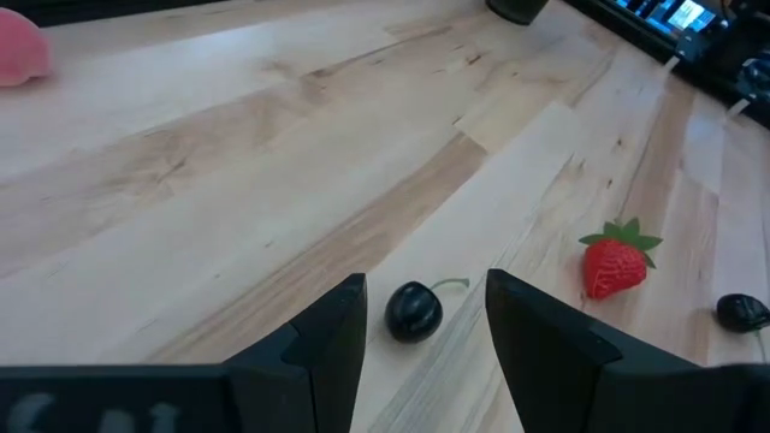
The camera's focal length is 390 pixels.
I want the one farther from the camera, the red strawberry @ (614, 265) or the black round berry @ (413, 312).
the red strawberry
Could a parallel gripper set to 5 centimetres close around the black round berry @ (413, 312)? (yes/no)
yes
